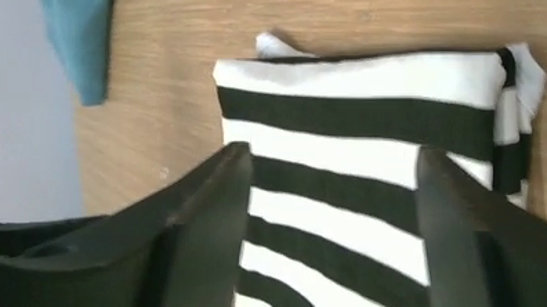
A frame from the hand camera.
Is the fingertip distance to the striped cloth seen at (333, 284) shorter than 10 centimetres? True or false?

False

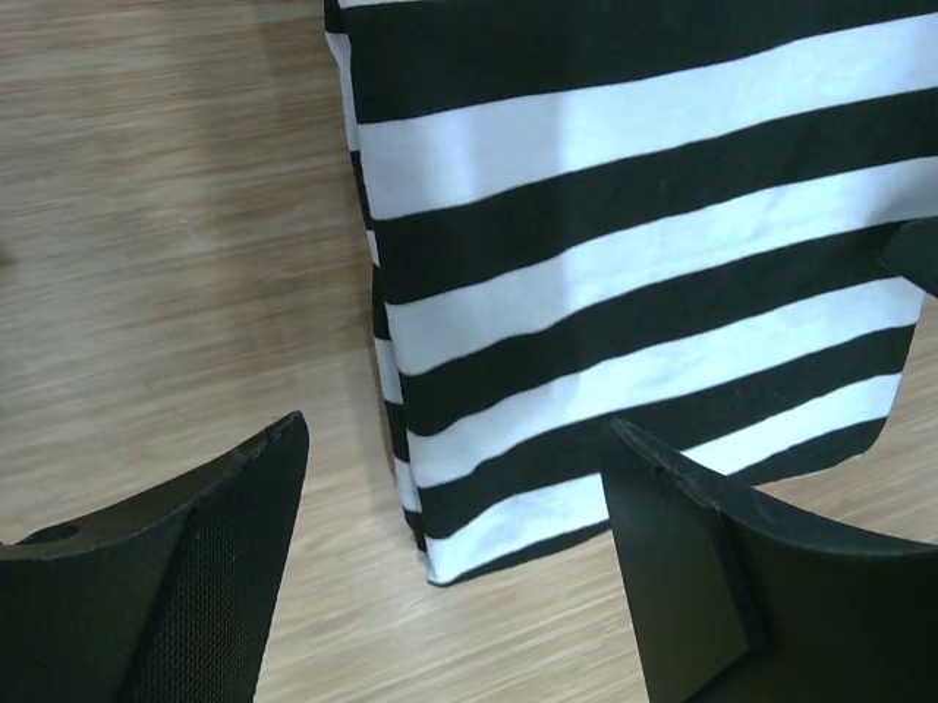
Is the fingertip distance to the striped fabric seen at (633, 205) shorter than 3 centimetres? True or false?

False

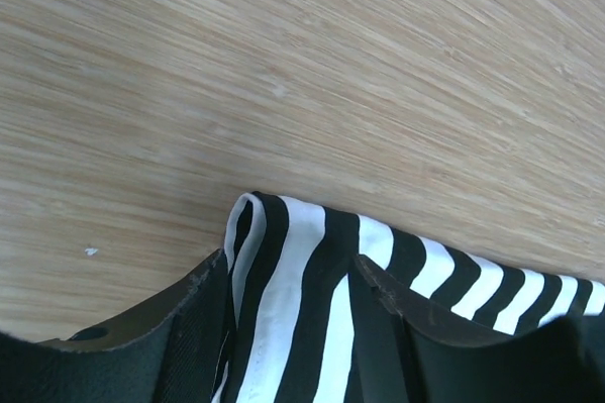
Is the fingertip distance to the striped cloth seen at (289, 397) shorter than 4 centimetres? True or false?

False

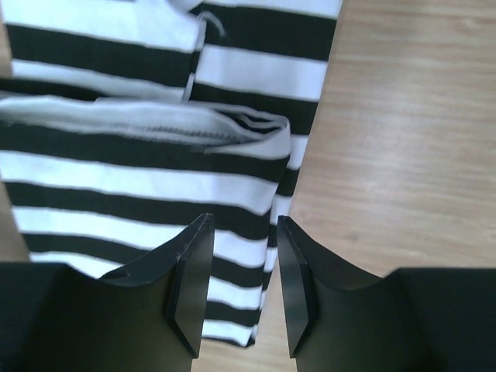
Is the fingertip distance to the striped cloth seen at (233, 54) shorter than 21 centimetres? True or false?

True

